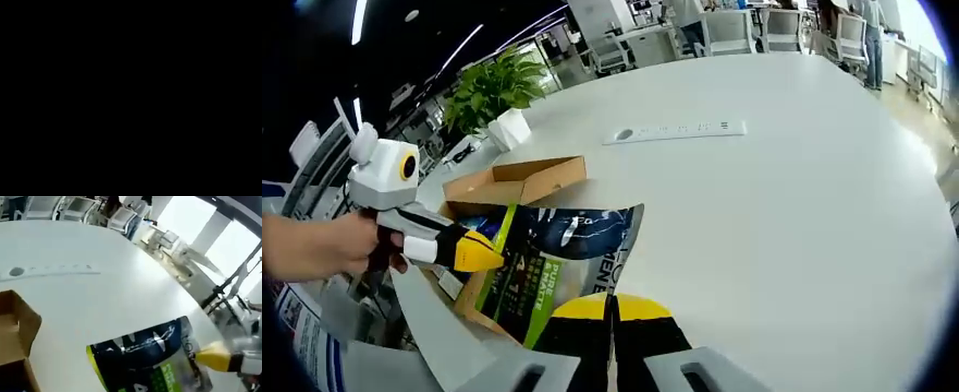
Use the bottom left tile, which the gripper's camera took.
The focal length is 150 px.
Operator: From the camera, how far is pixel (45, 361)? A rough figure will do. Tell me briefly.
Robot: The depth is 0.18 m.
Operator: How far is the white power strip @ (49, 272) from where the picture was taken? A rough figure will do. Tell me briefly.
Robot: The camera is 0.35 m from the white power strip @ (49, 272).
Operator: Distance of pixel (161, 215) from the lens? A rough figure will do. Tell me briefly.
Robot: Around 4.56 m.
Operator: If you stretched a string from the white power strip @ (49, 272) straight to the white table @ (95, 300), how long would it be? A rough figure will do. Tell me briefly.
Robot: That's roughly 0.15 m.
